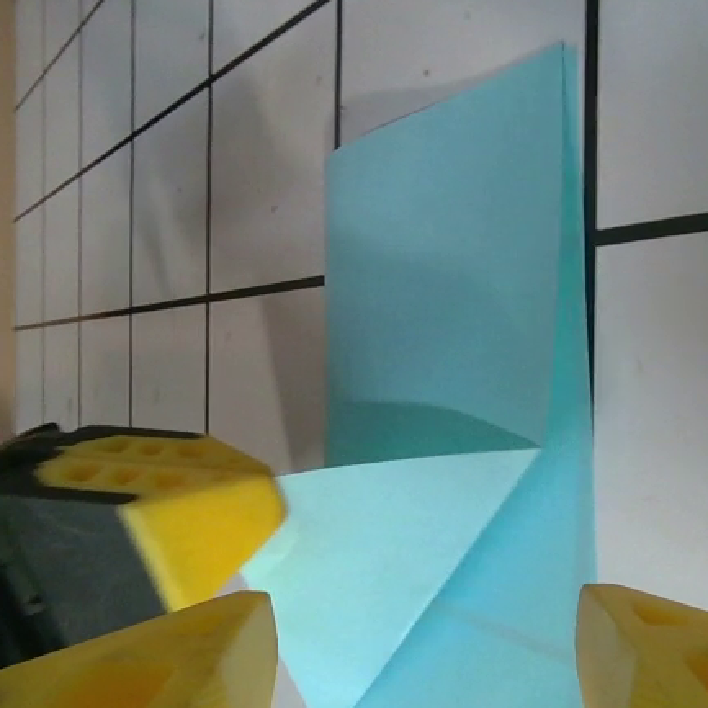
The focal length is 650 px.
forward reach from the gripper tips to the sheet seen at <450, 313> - 105 mm
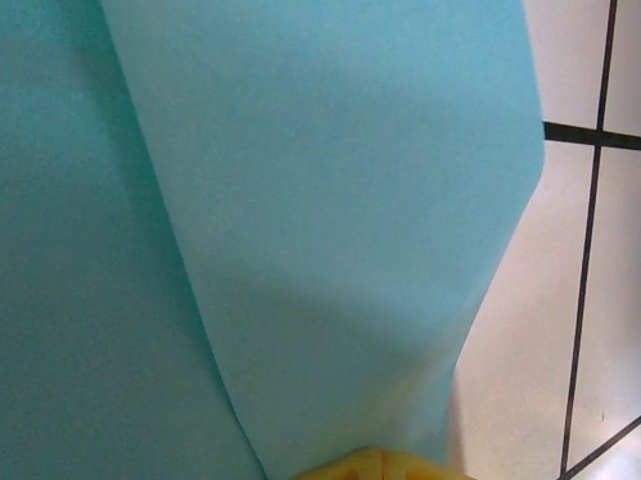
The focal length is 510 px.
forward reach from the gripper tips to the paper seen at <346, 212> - 7 mm
